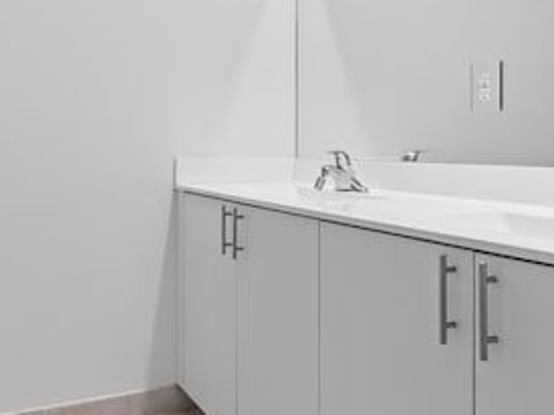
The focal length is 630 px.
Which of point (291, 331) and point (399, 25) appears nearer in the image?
point (291, 331)

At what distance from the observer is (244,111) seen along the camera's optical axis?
230cm

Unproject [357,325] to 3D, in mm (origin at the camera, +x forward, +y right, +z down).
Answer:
(1249, 142, 216)

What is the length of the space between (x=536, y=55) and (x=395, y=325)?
31.5 inches

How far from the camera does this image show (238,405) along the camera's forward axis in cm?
174

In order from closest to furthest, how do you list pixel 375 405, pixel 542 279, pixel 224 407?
pixel 542 279, pixel 375 405, pixel 224 407

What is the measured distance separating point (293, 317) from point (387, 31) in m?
1.05

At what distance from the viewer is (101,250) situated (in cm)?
206

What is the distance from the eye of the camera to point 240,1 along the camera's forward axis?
2268mm

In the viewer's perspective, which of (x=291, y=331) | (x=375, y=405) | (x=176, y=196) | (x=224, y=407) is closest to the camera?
(x=375, y=405)

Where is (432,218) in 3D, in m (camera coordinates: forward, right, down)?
(1.26, 0.28, 0.02)

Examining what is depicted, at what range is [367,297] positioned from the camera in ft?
3.99

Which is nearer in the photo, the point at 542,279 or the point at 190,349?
the point at 542,279

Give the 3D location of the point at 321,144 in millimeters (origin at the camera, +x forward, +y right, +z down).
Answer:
(2321, 150, -234)

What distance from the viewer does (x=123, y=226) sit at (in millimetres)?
2088

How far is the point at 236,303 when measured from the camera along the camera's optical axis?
1737mm

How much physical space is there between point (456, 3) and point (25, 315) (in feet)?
5.21

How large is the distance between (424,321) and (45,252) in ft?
4.29

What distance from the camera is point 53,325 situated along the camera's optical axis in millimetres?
2000

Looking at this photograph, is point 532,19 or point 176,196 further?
point 176,196

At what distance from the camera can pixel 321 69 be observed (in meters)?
2.31

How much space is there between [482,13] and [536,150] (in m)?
0.39

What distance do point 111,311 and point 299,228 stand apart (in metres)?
0.95
